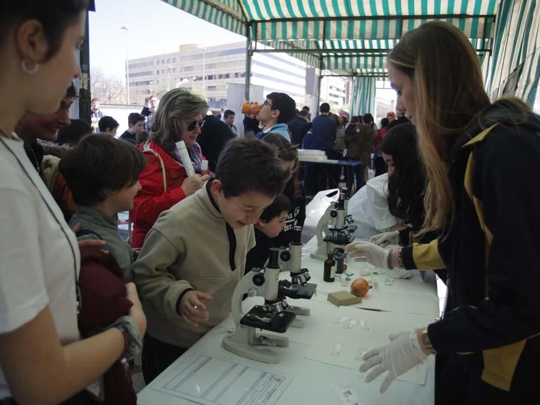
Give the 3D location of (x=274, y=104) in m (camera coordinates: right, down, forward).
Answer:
(0.04, -0.79, 3.30)

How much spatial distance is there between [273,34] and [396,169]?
191 inches

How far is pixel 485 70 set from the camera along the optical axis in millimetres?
6505

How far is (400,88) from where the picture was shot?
1146 millimetres

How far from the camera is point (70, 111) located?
256 cm

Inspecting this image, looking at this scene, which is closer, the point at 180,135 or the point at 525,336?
the point at 525,336

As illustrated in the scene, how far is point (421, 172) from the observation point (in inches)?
92.4

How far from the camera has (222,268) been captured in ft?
4.95

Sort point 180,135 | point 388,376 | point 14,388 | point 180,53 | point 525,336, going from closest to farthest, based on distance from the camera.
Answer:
point 14,388, point 525,336, point 388,376, point 180,135, point 180,53

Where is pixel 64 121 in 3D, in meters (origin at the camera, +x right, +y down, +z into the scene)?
(-0.77, -0.30, 1.56)

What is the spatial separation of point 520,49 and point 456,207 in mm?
3100

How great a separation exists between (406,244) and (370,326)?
910 mm

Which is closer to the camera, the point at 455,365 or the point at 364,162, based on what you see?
the point at 455,365

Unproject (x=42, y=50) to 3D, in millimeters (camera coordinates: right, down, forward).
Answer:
(-295, -198, 542)

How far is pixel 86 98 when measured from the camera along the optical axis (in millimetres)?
2361

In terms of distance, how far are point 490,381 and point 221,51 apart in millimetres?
35073

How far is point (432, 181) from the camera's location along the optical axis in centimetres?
115

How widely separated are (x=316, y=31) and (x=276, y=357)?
6.19 metres

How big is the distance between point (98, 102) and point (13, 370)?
7582mm

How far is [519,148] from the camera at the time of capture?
2.56 ft

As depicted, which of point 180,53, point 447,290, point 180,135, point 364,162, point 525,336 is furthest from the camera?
point 180,53

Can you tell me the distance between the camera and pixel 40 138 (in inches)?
60.0

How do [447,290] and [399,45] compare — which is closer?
[399,45]
